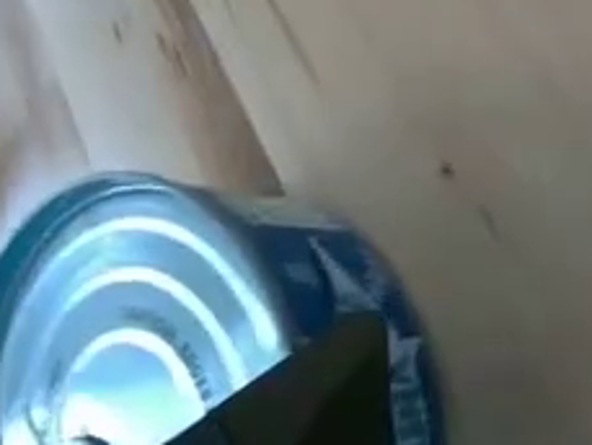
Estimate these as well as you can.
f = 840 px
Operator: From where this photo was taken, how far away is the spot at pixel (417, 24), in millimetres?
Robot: 140 millimetres.
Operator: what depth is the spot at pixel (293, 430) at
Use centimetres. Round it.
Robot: 7 centimetres.
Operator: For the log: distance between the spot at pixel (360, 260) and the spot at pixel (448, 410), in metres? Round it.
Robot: 0.03 metres.
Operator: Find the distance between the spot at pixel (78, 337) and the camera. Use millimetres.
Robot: 140 millimetres.
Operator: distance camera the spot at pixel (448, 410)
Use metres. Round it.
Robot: 0.13 metres.
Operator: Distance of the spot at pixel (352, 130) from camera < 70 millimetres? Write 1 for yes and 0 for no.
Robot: 0
